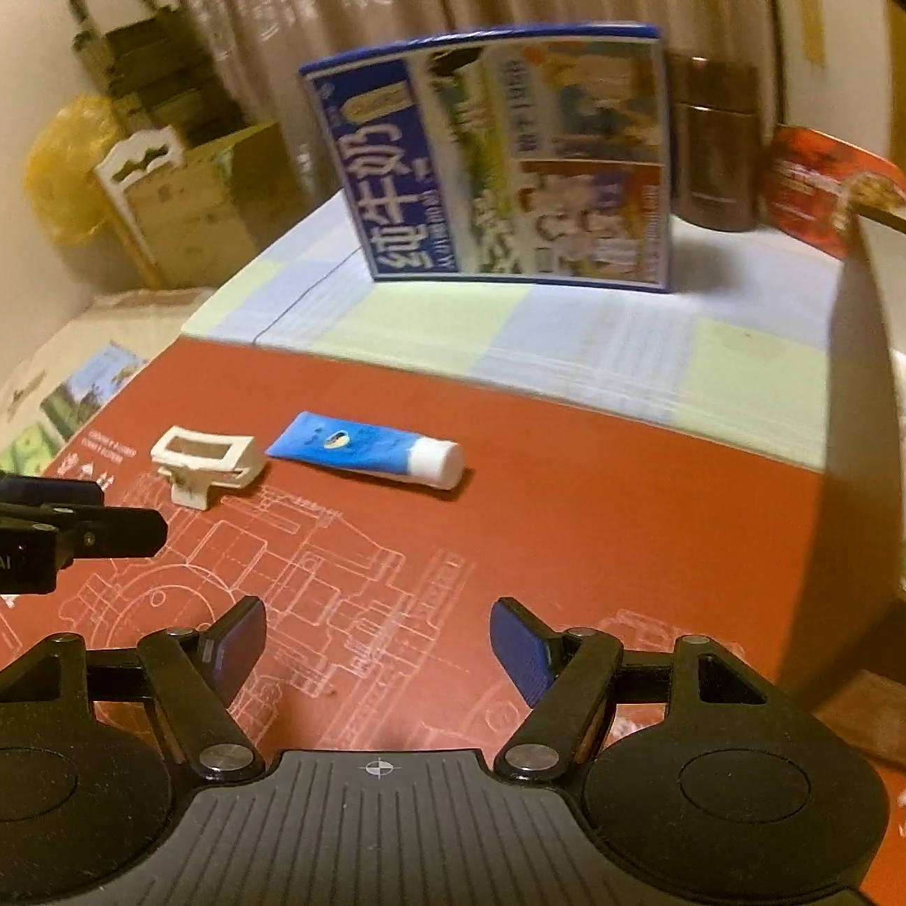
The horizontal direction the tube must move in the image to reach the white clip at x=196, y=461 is left.
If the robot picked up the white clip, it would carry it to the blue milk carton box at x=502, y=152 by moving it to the right in the frame.
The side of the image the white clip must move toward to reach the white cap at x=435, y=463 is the right.
